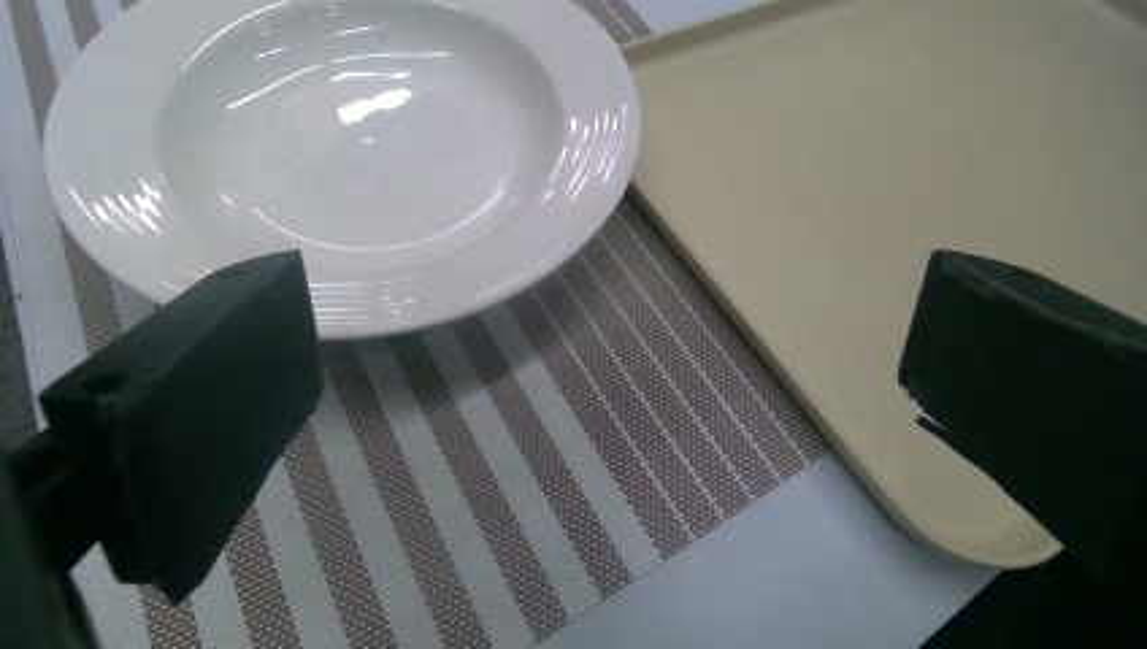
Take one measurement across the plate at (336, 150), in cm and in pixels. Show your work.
True size ≈ 19.9 cm
Opposite edges: (47, 170), (631, 170)
Size in pixels = 631 − 47 = 584 px
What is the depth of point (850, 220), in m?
0.262
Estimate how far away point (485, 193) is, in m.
0.243
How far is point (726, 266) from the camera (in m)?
0.242
